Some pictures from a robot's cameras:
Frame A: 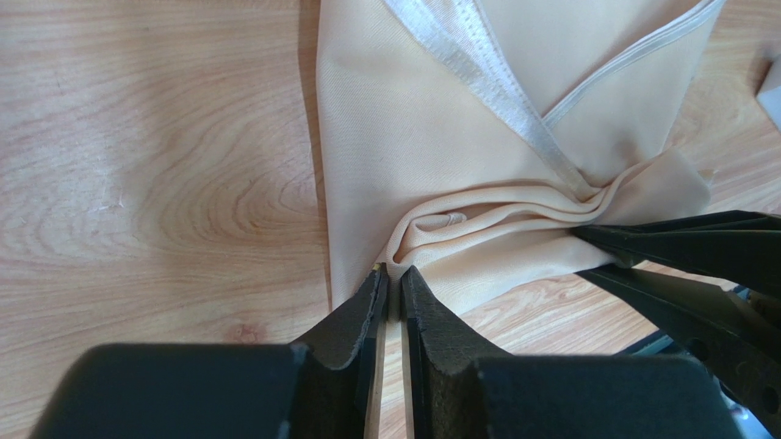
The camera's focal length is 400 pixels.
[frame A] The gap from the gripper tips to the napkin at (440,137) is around 6 centimetres.
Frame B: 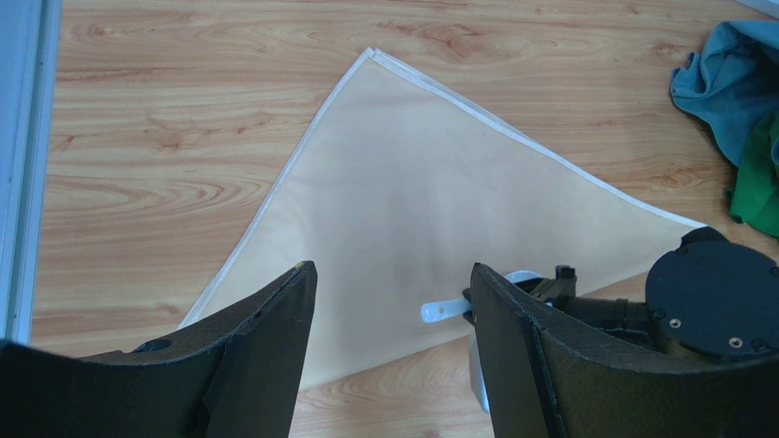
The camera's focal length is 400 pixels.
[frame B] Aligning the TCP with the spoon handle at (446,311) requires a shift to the right.
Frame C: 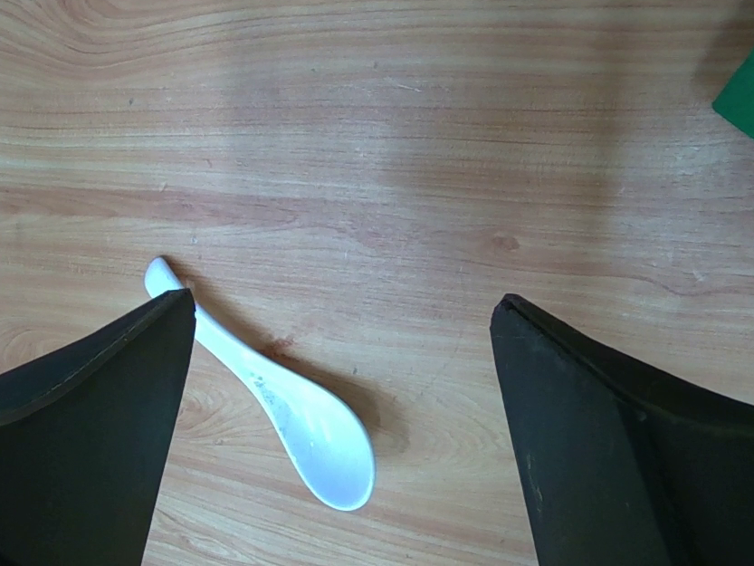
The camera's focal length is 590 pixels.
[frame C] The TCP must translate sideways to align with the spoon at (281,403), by 3 centimetres left.
